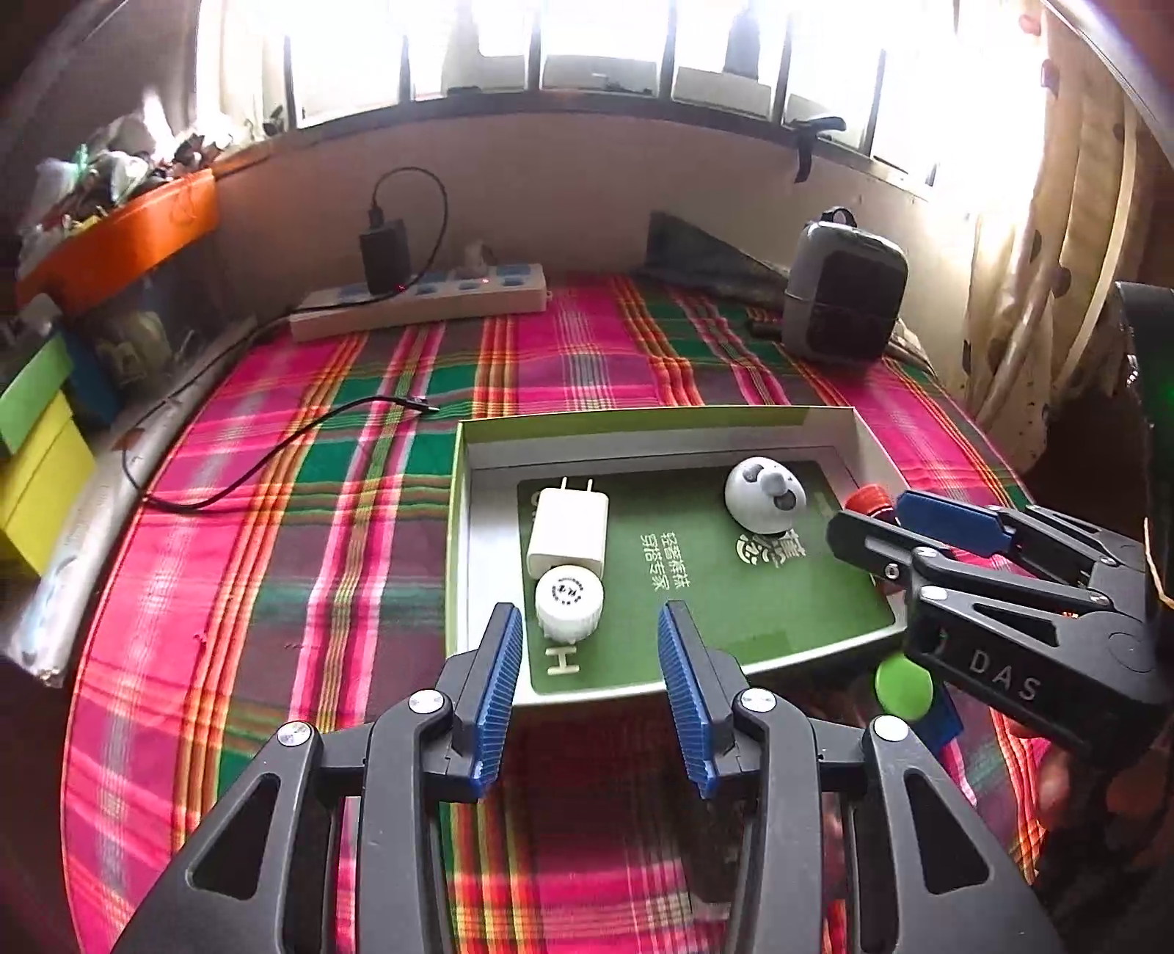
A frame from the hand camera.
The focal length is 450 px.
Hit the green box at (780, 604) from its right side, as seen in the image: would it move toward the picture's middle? yes
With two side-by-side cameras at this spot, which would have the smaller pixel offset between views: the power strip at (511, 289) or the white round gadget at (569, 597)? the power strip
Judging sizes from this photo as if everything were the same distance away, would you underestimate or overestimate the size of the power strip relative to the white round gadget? underestimate
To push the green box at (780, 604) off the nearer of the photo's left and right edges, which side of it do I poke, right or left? left
